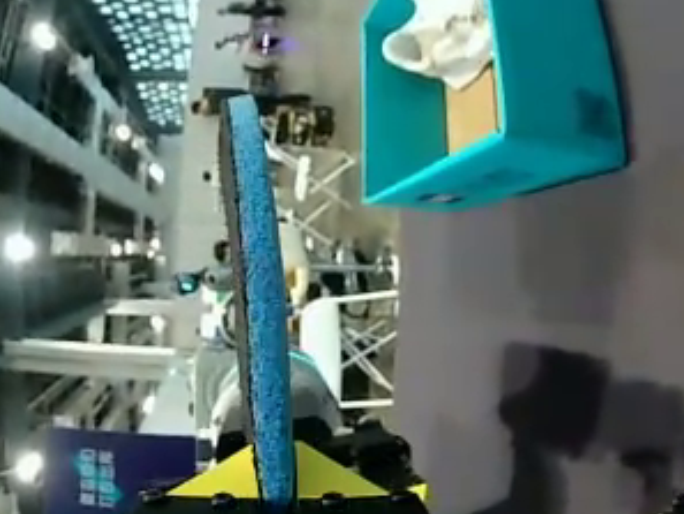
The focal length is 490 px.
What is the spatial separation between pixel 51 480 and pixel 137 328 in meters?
5.467

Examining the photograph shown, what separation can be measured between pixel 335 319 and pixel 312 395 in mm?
1582

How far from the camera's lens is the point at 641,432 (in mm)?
338

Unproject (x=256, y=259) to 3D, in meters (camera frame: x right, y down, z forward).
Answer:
(-0.016, 0.000, 0.089)

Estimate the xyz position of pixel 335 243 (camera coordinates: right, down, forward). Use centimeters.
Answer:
(-5.9, -12.1, 425.7)

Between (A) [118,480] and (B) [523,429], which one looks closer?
(B) [523,429]

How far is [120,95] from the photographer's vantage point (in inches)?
265.49

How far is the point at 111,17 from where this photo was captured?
623.7cm

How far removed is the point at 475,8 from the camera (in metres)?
0.476

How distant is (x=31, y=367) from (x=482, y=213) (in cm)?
708.3

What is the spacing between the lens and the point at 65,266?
21.307 feet

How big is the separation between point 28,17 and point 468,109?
298.67 inches

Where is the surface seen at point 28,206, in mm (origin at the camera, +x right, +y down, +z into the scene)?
(-4696, -802, 6206)

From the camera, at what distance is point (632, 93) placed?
362 millimetres

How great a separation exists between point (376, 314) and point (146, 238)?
194.23 inches

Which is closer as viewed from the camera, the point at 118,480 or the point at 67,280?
the point at 118,480

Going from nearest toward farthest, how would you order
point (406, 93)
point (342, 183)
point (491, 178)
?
1. point (491, 178)
2. point (406, 93)
3. point (342, 183)

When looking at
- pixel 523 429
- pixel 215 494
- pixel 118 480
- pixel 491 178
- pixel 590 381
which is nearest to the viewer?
pixel 215 494

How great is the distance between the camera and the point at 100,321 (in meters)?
6.565

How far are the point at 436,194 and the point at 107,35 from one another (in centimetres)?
773.1

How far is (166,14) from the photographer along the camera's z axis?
638.2cm

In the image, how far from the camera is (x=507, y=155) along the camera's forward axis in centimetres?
38.4

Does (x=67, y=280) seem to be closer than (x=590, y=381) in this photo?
No
